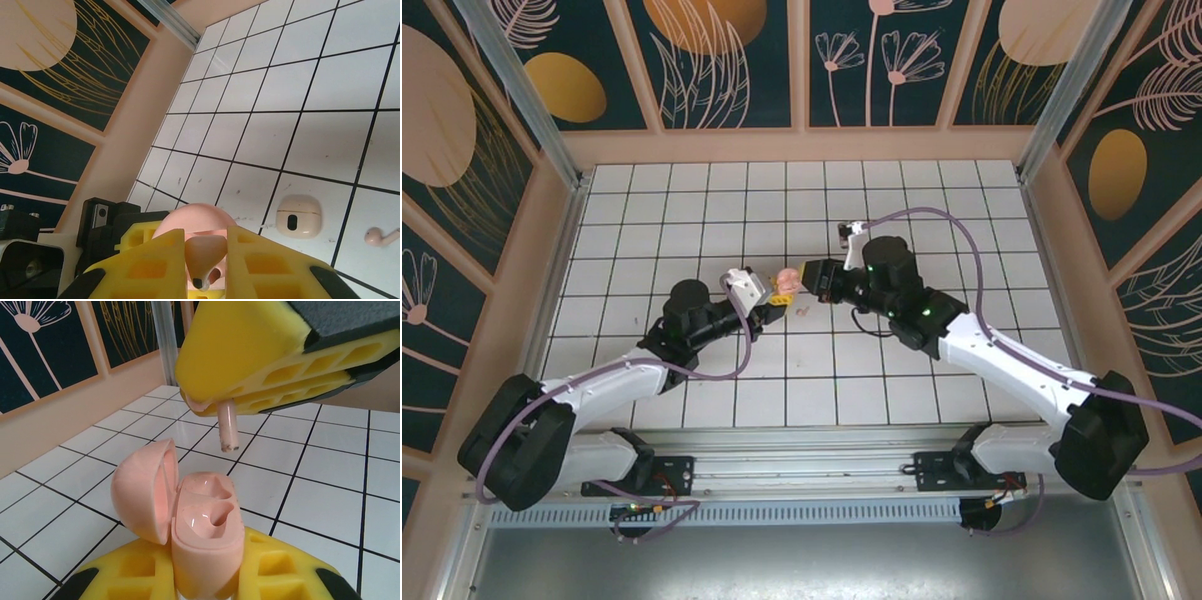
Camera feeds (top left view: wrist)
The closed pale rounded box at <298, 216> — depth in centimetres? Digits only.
29.4
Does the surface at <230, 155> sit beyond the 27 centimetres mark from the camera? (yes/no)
yes
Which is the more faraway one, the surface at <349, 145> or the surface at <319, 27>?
surface at <319, 27>
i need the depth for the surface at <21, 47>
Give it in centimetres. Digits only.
54.4
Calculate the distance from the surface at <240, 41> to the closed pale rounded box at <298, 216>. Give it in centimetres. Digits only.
44.7
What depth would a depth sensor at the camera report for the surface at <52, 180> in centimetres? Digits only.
60.7
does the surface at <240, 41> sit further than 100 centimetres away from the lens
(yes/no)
no
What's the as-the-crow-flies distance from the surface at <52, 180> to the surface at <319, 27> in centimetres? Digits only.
66.6
